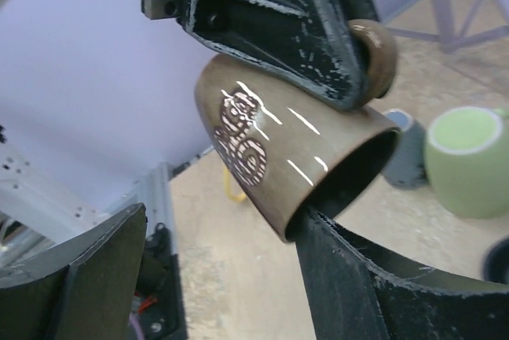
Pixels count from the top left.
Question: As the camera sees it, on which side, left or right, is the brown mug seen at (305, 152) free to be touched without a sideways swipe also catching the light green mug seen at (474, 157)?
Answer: left

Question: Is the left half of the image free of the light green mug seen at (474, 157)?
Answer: yes

